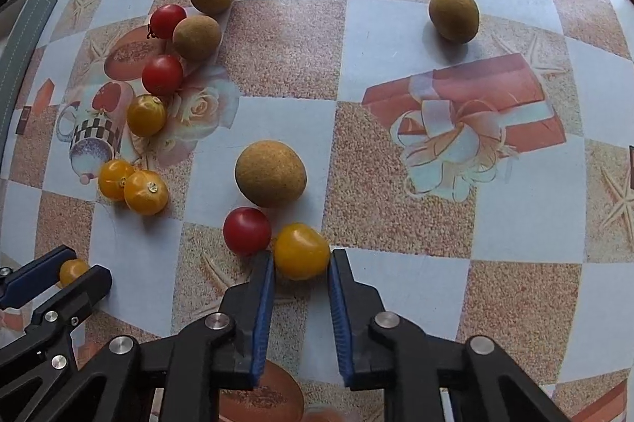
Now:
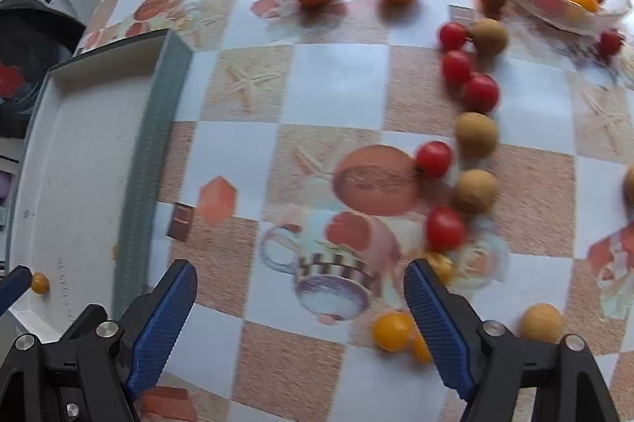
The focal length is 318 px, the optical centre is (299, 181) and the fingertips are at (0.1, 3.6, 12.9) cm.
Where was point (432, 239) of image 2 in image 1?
[143, 82]
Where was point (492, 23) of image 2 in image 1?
out of view
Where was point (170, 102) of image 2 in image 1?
[32, 36]
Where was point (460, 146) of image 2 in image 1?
[195, 7]
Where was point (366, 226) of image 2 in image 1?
[118, 90]
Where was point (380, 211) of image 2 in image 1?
[129, 76]
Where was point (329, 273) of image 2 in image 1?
[90, 136]
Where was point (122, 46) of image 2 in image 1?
[14, 3]
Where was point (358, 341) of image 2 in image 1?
[101, 198]
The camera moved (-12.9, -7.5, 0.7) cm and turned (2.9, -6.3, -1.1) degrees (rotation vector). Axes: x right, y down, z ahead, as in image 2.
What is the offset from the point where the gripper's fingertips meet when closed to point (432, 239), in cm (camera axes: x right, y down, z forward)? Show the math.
In image 1: (143, 82)
Lens distortion: too large to triangulate
Depth ≈ 14.9 cm
Right of the camera ≈ 6.7 cm
Down from the camera ≈ 3.0 cm
Offset = (right, down, depth) - fingertips = (6.7, 3.0, 14.9) - (0.1, 3.6, 12.9) = (6.6, -0.6, 2.0) cm
Would closing now pinch that exact spot? no
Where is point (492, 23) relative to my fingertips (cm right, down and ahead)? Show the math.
In image 1: out of view, so can't triangulate
Depth ≈ 15.3 cm
Right of the camera ≈ 12.0 cm
Down from the camera ≈ -9.8 cm
Offset = (right, down, depth) - fingertips = (12.0, -9.8, 15.3) - (0.1, 3.6, 12.9) = (11.9, -13.4, 2.4) cm
Would closing now pinch that exact spot? no
